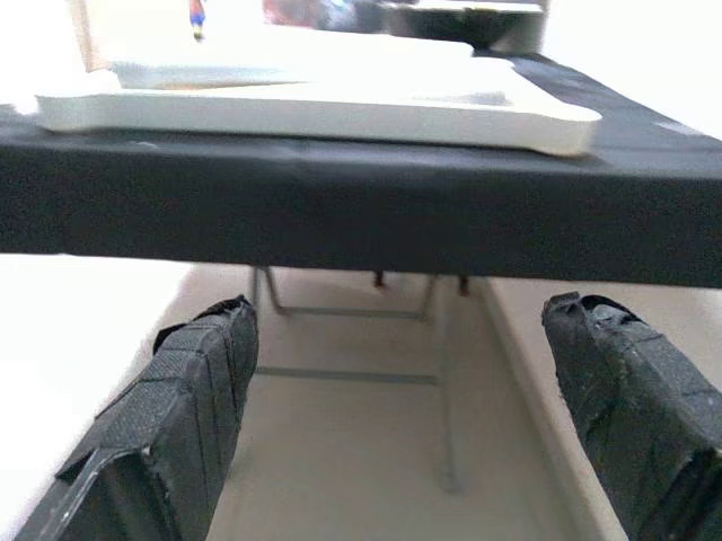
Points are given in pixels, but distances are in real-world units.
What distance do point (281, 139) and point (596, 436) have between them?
40.6cm

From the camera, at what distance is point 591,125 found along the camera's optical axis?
40.9 cm

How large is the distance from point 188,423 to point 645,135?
585 mm

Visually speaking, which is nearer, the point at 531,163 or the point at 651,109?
the point at 531,163

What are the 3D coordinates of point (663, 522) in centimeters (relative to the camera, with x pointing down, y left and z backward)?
(3.7, -4.4, -6.6)

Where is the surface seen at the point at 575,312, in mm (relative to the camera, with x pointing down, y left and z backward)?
(9, -43, -90)

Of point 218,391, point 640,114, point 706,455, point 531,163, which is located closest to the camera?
point 706,455

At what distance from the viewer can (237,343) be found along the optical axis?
0.093 metres

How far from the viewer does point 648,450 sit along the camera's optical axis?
0.068 meters

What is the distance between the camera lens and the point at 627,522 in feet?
0.241

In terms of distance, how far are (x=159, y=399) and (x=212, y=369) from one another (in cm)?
1.3

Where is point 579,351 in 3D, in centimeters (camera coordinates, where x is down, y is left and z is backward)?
(1.6, -4.2, -8.6)

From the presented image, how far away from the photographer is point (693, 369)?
0.227ft

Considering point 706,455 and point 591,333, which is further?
point 591,333

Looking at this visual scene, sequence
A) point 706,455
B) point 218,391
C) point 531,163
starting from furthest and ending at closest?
point 531,163 > point 218,391 > point 706,455

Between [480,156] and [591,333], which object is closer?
[591,333]

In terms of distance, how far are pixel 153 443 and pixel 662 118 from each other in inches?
28.04

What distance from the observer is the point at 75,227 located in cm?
44.2

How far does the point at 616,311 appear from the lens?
86 millimetres

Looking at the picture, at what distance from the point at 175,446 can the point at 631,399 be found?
7.0cm

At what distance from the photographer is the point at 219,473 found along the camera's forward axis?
81mm

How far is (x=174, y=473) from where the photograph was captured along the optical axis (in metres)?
0.065
